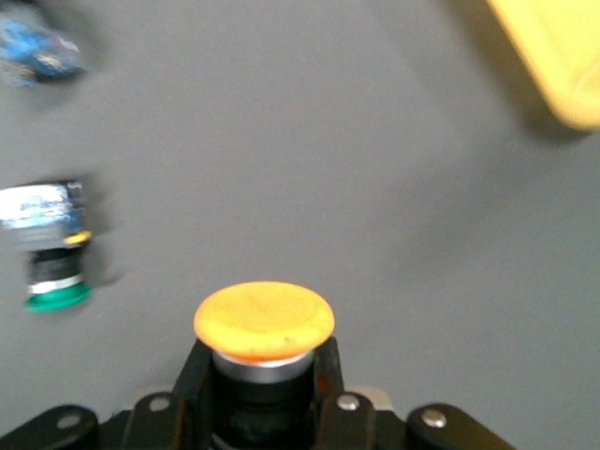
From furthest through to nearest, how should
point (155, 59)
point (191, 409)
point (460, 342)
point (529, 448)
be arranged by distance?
point (529, 448) → point (460, 342) → point (155, 59) → point (191, 409)

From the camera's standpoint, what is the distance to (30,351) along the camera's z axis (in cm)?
34.8

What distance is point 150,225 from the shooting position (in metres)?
0.33

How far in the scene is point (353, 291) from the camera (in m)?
0.36

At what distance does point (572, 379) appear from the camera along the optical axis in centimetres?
40.8

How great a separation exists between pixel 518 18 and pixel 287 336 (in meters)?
0.26

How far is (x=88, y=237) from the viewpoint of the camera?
324mm

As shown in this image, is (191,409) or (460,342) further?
(460,342)

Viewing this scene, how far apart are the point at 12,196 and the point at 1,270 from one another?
0.225 ft

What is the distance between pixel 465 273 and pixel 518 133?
0.11 meters

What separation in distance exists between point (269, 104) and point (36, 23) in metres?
0.14

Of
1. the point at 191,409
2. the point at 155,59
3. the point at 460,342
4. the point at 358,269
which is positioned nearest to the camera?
the point at 191,409

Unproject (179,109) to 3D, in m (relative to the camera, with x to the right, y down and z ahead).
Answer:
(-0.078, -0.075, 0.316)

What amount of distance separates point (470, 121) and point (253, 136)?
0.490ft

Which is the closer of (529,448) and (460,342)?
(460,342)

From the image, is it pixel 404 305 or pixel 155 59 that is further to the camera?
pixel 404 305

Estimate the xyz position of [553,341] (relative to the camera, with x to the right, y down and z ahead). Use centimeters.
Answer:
(19.7, 9.1, 39.7)

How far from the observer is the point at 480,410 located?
15.97 inches

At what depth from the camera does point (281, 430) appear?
5.15 inches

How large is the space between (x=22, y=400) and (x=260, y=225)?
21.3 cm

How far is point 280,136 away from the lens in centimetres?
32.9

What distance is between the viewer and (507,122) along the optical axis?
13.54 inches

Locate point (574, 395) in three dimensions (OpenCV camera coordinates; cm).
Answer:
(22.2, 13.7, 41.3)
